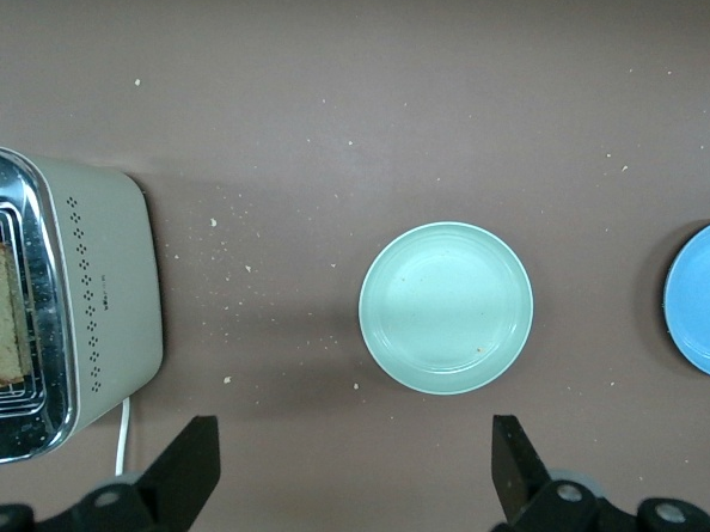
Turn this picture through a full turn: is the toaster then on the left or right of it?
Left
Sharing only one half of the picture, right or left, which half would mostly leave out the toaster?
Right
